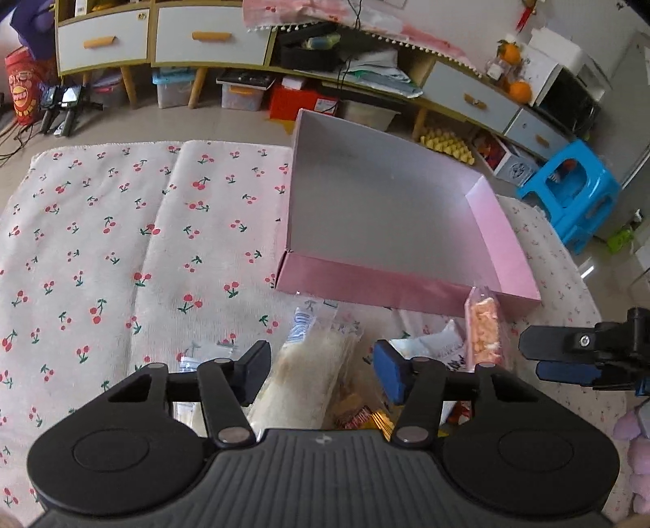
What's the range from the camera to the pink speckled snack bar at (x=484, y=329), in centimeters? The camera is 18.8 centimeters from the pink speckled snack bar at (x=484, y=329).
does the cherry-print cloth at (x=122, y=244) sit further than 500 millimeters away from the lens No
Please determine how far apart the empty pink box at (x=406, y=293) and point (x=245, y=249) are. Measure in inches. It comes to 5.1 inches.
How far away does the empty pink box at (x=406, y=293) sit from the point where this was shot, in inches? Roughly 8.9 inches.
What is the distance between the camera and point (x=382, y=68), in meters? Estimated at 0.868 meters.
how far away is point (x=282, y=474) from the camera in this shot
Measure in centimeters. Point (x=282, y=474) sits about 4.7 centimeters away.
